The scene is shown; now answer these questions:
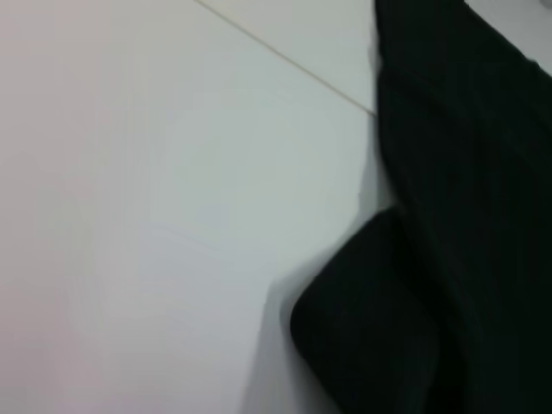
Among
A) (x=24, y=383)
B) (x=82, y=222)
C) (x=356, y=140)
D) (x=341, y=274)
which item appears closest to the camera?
(x=24, y=383)

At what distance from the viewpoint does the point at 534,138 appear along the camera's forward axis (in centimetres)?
49.7

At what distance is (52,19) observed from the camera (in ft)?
0.794

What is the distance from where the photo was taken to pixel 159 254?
21.0 cm

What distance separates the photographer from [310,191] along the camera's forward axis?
283 mm

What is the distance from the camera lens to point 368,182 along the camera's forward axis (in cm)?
31.8

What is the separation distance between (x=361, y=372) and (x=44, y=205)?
0.486 ft

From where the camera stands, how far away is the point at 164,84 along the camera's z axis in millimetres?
262

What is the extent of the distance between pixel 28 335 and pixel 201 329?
0.062 m

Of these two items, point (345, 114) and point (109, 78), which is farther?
point (345, 114)

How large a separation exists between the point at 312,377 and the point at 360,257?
0.073m

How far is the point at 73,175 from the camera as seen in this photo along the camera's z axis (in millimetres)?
206

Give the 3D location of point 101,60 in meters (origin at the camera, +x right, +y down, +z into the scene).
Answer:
(-0.078, -0.069, 0.246)

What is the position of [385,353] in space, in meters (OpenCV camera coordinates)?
(0.054, 0.066, 0.244)

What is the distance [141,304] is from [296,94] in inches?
7.05

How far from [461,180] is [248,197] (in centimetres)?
19.3

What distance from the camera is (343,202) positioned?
29.4 cm

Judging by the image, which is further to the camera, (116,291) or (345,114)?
(345,114)

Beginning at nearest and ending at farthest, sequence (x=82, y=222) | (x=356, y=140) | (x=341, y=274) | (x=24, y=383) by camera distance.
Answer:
(x=24, y=383), (x=82, y=222), (x=341, y=274), (x=356, y=140)

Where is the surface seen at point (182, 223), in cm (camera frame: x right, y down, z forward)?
(-3.7, 0.6, 22.4)

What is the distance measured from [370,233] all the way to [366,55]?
17.4 centimetres

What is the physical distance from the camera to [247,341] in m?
0.212

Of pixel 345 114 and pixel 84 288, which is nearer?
pixel 84 288
